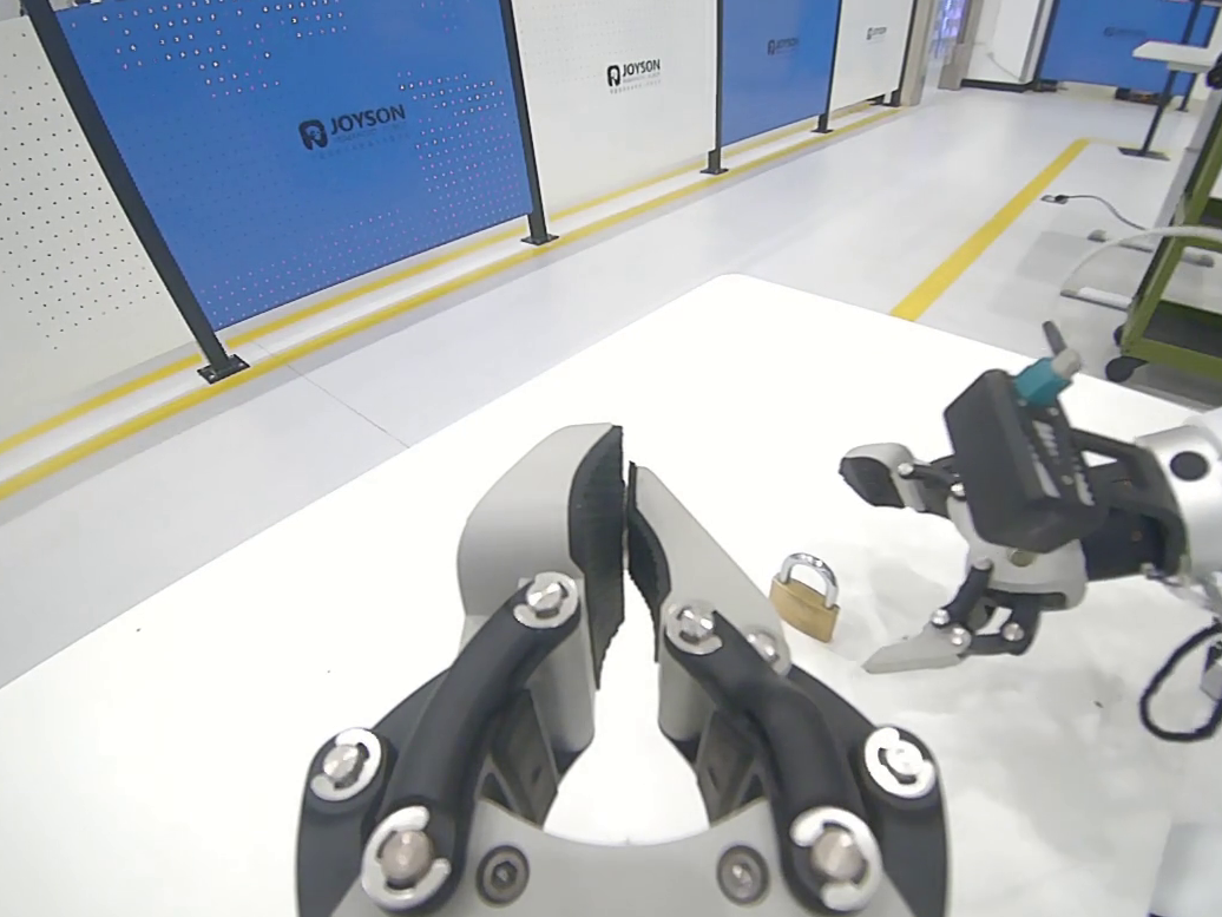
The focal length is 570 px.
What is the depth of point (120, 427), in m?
1.596
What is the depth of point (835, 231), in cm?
257.2
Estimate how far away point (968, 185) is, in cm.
305.5
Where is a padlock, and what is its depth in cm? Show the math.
Position in the image: (805, 593)
Endpoints: (773, 577), (838, 609)
Apparent span = √((838 − 773)² + (609 − 577)²) = 72 px
True span ≈ 4.4 cm
Distance from the camera = focal length × true span ÷ apparent span = 570 × 4.4 ÷ 72 = 34.8 cm
